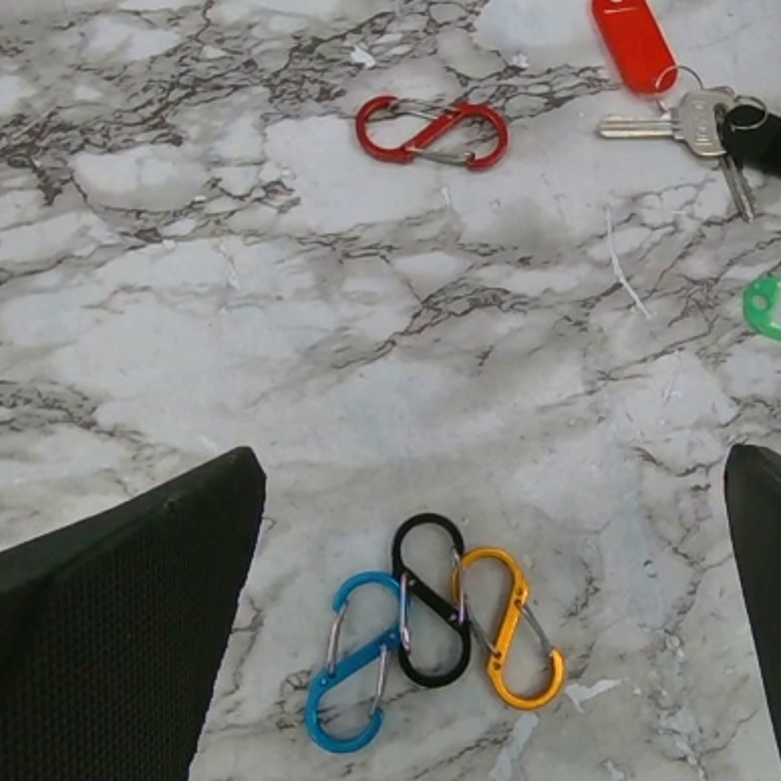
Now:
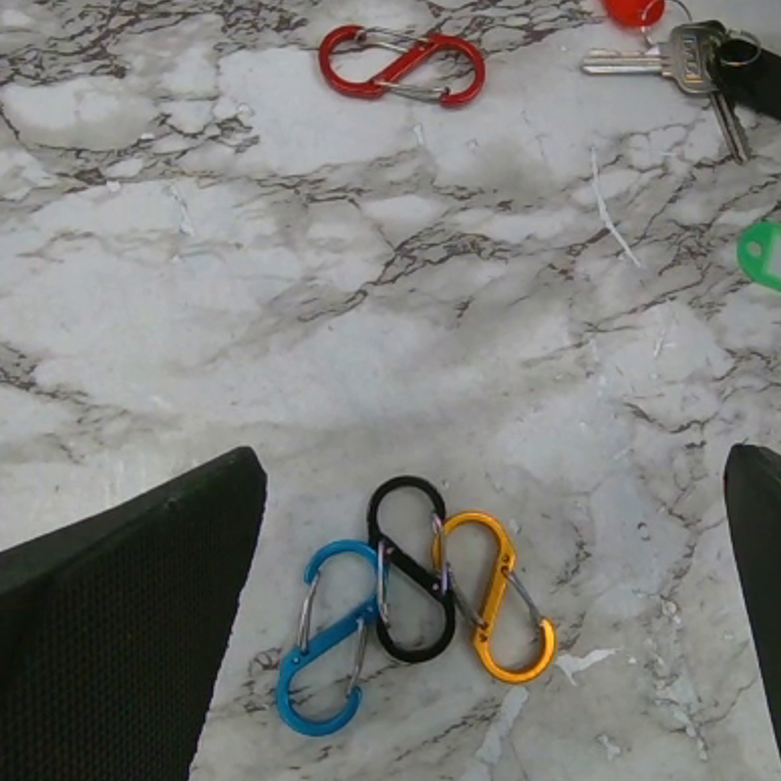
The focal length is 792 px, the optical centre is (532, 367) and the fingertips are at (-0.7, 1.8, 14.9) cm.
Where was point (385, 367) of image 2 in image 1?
[411, 411]
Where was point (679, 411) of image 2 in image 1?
[685, 455]
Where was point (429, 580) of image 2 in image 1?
[448, 611]
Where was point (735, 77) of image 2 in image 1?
[743, 140]
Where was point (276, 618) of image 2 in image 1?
[306, 642]
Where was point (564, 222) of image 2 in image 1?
[579, 277]
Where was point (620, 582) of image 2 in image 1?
[627, 616]
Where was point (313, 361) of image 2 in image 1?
[344, 405]
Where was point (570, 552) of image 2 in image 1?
[580, 587]
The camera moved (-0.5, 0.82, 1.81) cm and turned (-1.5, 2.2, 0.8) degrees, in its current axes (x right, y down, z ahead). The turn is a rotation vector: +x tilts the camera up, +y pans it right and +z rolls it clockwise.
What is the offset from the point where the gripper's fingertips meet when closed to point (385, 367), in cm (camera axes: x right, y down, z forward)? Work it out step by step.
Same point in image 1: (411, 411)
Lens distortion: small
Without the rotation = (411, 411) rotated by (1.5, -2.2, -0.8) degrees = (380, 392)
Shift in y = 392 − 367 = 25 px
Pixels from centre = 392 − 367 = 25 px
Depth = (focal length × move down − pixels from centre × move ahead) ÷ shift = (792 × 0.82 − 25 × 1.81) ÷ 25 = (649.44 − 45.25) ÷ 25 = 604.19 ÷ 25 = 24.2 cm
Right of the camera = (x − centre x) × depth ÷ focal length = (385 − 532) × 24.2 ÷ 792 = -4.5 cm
Down from the camera = (y − centre y) × depth ÷ focal length = (367 − 367) × 24.2 ÷ 792 = 0.0 cm
Offset = (right, down, depth) − fingertips = (-4.5, 0.0, 24.2) − (-0.7, 1.8, 14.9) = (-3.8, -1.8, 9.3) cm
Between the fingers? no
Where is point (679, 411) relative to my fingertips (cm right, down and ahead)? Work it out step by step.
Same point in image 1: (685, 455)
Lens distortion: small
Without the rotation = (685, 455) rotated by (1.5, -2.2, -0.8) degrees = (654, 432)
Shift in x = 654 − 679 = -25 px
Pixels from centre = 654 − 532 = 122 px
Depth = (focal length × move right − pixels from centre × move ahead) ÷ shift = (792 × (-0.5) − 122 × 1.81) ÷ (-25) = (-396 − 220.82) ÷ (-25) = -616.82 ÷ (-25) = 24.7 cm
Right of the camera = (x − centre x) × depth ÷ focal length = (679 − 532) × 24.7 ÷ 792 = 4.6 cm
Down from the camera = (y − centre y) × depth ÷ focal length = (411 − 367) × 24.7 ÷ 792 = 1.4 cm
Offset = (right, down, depth) − fingertips = (4.6, 1.4, 24.7) − (-0.7, 1.8, 14.9) = (5.3, -0.4, 9.8) cm
Between the fingers? no
